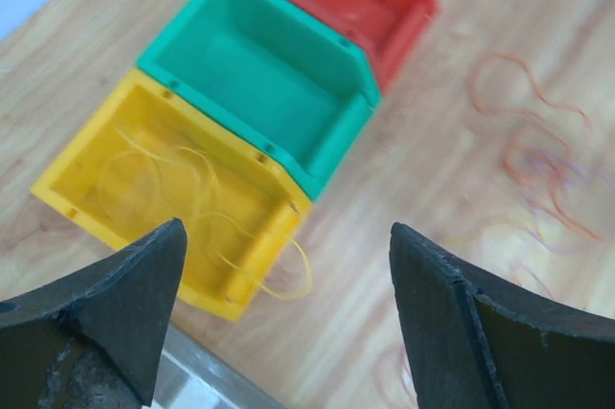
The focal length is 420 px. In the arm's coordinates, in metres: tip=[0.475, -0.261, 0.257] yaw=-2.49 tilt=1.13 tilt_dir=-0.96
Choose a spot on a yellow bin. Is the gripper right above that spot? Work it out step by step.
Yellow bin: pixel (152, 166)
Spot straight below the gripper: (266, 259)
Gap right in the image ≈ -0.105 m
Gap up in the image ≈ 0.084 m
Image right, in the arm's axes = (cos(yaw), sin(yaw)) = (cos(-2.49), sin(-2.49)) = (-0.795, -0.606)
Image up, in the arm's axes = (-sin(yaw), cos(yaw)) = (0.606, -0.795)
Move = gap right · image right + gap up · image up = -0.105 · (-0.795, -0.606) + 0.084 · (0.606, -0.795) = (0.134, -0.003) m
Target = tip + move = (0.475, -0.261) + (0.134, -0.003) = (0.609, -0.264) m
Length of the move = √(0.134² + (-0.003)²) = 0.134 m
Lined up (within 0.02 m)? 0.134 ≥ 0.02, so no
